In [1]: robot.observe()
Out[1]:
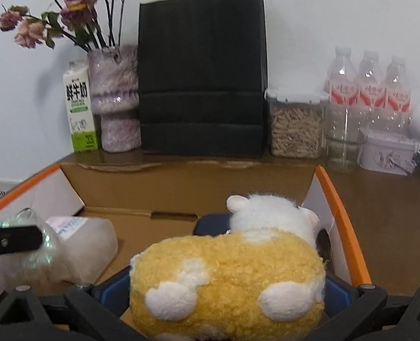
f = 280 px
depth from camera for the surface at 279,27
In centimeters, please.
around 52.3 cm

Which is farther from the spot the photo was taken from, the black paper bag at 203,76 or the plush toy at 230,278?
the black paper bag

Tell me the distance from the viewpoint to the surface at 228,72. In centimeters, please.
around 48.5 cm

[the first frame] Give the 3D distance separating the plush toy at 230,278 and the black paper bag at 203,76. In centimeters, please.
around 46.4 cm

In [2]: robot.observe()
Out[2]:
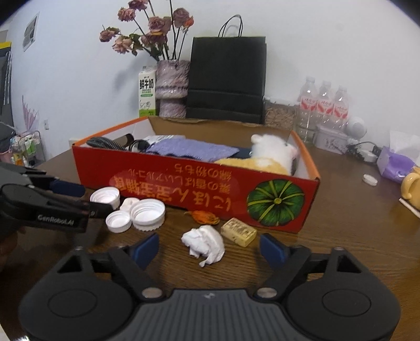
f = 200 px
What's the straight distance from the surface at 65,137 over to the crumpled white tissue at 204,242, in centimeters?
around 144.4 cm

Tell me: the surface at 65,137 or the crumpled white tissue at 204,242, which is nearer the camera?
the crumpled white tissue at 204,242

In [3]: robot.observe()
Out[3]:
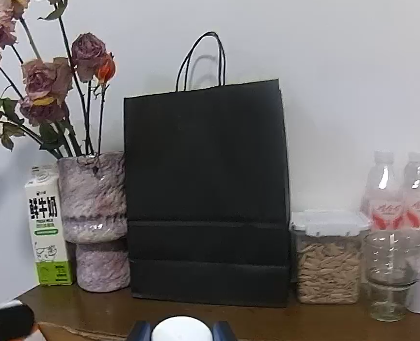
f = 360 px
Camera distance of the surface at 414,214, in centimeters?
around 50.1 cm

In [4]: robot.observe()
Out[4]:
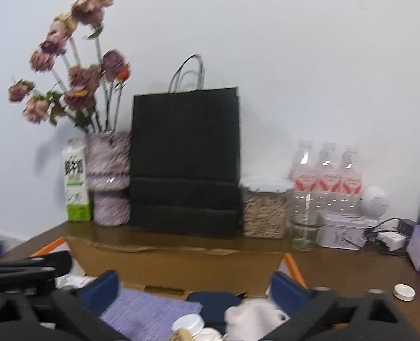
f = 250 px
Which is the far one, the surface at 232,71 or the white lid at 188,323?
the surface at 232,71

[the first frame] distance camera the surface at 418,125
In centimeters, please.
around 45.2 cm

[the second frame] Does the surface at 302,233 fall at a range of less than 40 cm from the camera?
yes

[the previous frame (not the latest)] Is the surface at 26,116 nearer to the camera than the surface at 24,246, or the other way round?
the surface at 26,116

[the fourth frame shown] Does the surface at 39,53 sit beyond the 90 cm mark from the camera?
no

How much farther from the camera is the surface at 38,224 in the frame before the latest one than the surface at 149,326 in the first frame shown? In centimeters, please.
53.2 cm

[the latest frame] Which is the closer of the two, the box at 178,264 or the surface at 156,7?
the box at 178,264

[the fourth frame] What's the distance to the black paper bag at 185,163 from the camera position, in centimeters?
around 54.6 cm

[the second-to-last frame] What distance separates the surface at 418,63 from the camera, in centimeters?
around 52.6 cm

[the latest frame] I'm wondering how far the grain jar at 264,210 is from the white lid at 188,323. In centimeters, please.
around 36.3 cm

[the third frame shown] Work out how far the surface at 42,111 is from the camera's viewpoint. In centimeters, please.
around 49.2 cm

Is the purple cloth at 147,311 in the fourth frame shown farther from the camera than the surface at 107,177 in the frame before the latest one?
no

